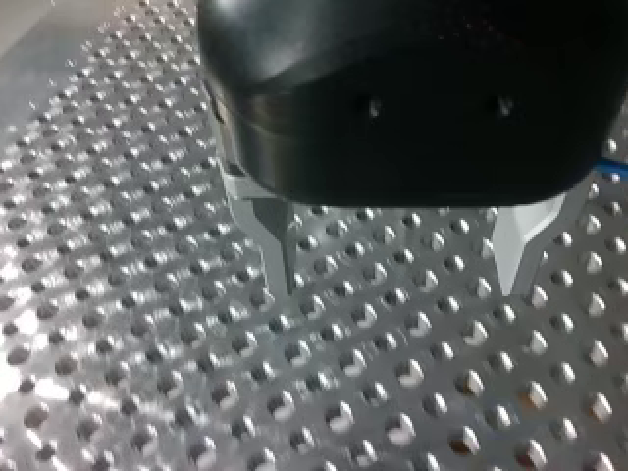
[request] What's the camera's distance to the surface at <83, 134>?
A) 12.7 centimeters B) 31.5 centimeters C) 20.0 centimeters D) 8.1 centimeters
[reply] B) 31.5 centimeters
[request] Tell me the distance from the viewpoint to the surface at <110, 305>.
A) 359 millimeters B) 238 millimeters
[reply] B) 238 millimeters
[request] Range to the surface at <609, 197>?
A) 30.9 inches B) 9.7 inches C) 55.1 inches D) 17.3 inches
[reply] B) 9.7 inches
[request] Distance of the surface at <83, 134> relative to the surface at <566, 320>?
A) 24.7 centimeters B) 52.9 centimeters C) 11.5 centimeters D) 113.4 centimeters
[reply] A) 24.7 centimeters
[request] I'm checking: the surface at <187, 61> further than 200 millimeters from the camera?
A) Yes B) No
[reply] A) Yes
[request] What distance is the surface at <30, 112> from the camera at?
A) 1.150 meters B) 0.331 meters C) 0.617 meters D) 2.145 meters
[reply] B) 0.331 meters
